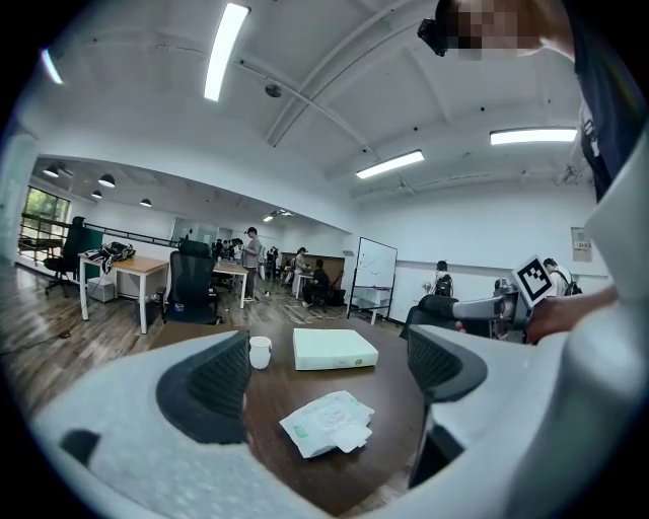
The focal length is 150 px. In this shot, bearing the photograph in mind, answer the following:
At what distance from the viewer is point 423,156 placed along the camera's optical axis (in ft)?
5.965

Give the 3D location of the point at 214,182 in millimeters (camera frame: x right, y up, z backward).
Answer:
(-2072, 1340, -2194)

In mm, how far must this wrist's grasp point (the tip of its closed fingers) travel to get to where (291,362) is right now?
551

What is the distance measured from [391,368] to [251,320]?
243.3cm

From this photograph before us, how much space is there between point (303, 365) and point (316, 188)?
375.9 cm

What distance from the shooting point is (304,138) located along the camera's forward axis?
103.71 inches

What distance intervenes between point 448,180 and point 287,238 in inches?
193.89

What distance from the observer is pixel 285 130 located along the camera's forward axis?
2322 mm

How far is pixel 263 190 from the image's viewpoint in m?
2.770

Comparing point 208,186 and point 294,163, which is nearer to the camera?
point 208,186

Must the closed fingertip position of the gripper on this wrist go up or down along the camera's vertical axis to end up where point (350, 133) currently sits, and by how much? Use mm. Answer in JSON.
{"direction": "up", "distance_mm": 1961}

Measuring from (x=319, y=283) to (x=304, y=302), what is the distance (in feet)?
2.555

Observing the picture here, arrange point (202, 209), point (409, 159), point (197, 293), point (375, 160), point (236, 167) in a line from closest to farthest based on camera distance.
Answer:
point (197, 293), point (409, 159), point (236, 167), point (375, 160), point (202, 209)

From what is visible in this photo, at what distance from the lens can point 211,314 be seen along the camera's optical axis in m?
1.277

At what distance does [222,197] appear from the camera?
13.398 feet

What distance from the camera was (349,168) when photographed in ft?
10.728

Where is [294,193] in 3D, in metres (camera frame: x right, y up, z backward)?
(-0.791, 1.440, -3.210)

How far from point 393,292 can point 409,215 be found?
1906mm

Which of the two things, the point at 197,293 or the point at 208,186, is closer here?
the point at 197,293

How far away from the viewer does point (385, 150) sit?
2.528 meters

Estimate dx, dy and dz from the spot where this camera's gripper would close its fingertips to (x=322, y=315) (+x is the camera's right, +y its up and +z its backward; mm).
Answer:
(-165, -1243, -3150)

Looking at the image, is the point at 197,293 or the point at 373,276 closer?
the point at 197,293

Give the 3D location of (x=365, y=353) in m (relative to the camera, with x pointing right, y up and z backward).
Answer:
(0.141, -0.382, -0.541)

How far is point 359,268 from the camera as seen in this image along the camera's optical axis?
2.773m

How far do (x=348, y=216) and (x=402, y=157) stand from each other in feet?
7.783

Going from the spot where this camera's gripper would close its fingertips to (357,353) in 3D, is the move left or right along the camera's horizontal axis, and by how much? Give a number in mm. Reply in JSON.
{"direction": "right", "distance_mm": 99}

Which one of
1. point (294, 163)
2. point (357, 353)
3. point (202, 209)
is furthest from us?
point (202, 209)
